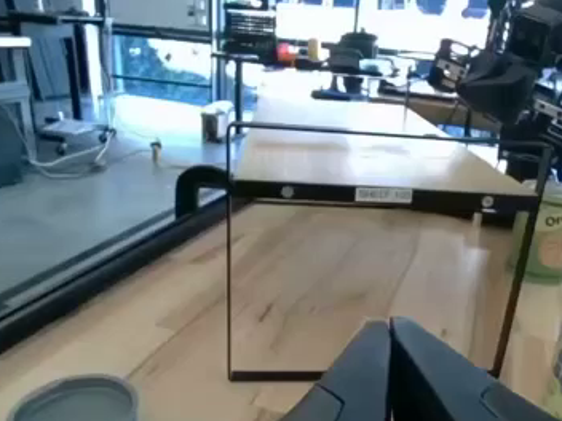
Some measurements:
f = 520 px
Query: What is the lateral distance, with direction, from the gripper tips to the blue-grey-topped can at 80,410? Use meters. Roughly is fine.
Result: 0.16 meters left
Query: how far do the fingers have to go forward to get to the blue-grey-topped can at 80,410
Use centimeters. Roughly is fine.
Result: 14 centimeters
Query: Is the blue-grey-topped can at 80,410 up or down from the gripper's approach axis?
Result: down
